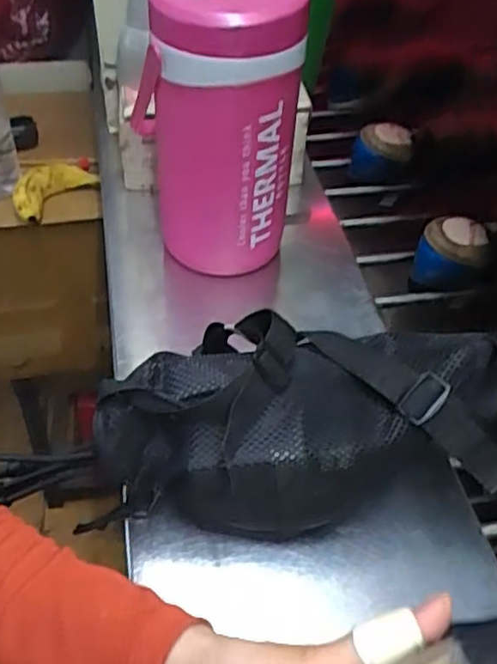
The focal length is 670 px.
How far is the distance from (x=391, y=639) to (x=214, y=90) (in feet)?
1.243

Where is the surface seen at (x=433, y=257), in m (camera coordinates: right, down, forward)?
(0.184, -0.074, 0.678)

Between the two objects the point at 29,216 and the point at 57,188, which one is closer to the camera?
the point at 29,216

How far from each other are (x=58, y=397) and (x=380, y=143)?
27.15 inches

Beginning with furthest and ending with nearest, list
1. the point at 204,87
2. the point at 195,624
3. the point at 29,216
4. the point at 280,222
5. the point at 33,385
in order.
the point at 33,385, the point at 29,216, the point at 280,222, the point at 204,87, the point at 195,624

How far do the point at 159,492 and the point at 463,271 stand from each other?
39.9 centimetres

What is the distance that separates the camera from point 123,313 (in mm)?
597

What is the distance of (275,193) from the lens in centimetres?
57.9

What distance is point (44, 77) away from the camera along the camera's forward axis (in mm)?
973

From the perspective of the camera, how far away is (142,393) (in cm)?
40.7

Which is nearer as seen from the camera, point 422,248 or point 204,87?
point 204,87

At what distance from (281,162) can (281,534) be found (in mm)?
305

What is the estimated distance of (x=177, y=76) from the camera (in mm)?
486

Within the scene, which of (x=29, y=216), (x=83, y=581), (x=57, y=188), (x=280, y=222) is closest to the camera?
(x=83, y=581)

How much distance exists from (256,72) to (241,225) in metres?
0.135

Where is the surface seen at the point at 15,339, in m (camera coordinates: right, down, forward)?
(-0.332, 0.011, 0.950)

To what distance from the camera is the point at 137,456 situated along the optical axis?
0.415 metres

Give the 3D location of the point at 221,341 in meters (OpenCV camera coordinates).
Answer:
(-0.021, 0.007, 0.519)

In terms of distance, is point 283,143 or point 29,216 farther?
point 29,216

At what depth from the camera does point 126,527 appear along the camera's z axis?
17.69 inches

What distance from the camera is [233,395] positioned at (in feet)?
1.316

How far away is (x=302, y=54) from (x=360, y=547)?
36.0 cm

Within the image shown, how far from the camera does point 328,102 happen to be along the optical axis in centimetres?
101.0
